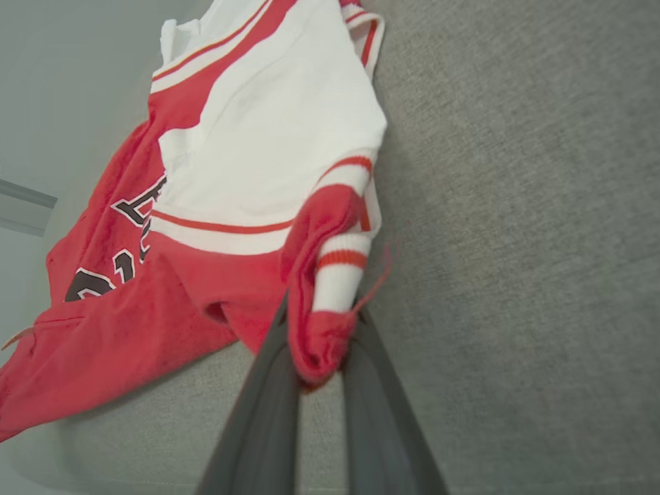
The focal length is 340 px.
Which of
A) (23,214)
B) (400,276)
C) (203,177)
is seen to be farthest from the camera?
(23,214)

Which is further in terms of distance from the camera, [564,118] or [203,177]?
[203,177]

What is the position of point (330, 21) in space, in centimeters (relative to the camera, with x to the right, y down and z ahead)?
(0.0, -9.2, 13.5)

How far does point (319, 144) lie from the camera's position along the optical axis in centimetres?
12.4

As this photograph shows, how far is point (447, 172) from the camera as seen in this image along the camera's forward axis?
4.28 inches

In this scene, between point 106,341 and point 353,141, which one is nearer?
point 353,141

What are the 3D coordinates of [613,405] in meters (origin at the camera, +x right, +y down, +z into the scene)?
(0.067, 0.038, 0.082)

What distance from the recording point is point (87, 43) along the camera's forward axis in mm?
627

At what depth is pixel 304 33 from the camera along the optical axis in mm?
141

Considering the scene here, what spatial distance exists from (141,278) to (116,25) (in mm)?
695

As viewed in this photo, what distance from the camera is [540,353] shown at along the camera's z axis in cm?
9.1

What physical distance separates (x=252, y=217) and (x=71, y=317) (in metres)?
0.200

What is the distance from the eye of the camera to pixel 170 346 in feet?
0.553

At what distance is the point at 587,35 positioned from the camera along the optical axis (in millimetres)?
91

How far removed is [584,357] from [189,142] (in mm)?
190

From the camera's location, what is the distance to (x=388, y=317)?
11.6 cm

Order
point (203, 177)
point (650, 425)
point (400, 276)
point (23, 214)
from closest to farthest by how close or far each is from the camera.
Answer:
point (650, 425) → point (400, 276) → point (203, 177) → point (23, 214)

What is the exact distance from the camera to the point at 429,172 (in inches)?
4.43

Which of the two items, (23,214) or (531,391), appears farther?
(23,214)

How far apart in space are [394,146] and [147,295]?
5.83 inches

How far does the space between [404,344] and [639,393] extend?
5.7cm

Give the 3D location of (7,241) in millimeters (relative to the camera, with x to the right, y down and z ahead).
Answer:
(-883, -16, 847)
